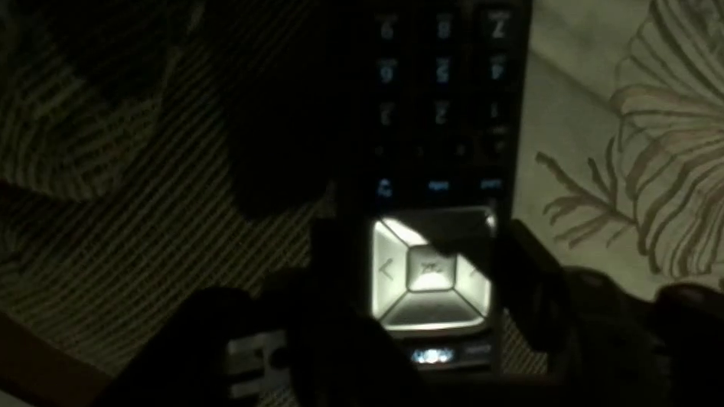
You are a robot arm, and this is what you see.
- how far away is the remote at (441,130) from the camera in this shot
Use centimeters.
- 15.0 centimeters
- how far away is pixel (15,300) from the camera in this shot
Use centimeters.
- 25.2 centimeters
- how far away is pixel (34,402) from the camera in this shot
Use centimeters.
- 47.4 centimeters
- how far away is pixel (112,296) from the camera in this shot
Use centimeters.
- 25.3 centimeters
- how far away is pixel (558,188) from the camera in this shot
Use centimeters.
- 25.1 centimeters
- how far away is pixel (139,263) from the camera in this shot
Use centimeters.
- 24.8 centimeters
